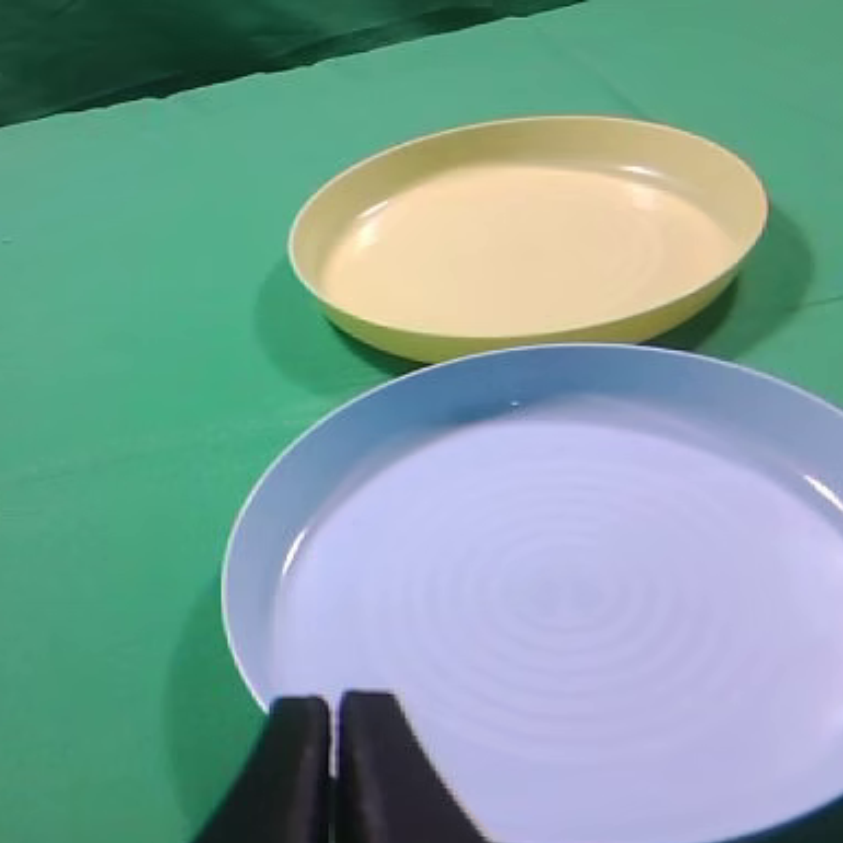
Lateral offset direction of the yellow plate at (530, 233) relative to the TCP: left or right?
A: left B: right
B

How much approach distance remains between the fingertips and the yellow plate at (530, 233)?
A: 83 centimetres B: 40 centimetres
B

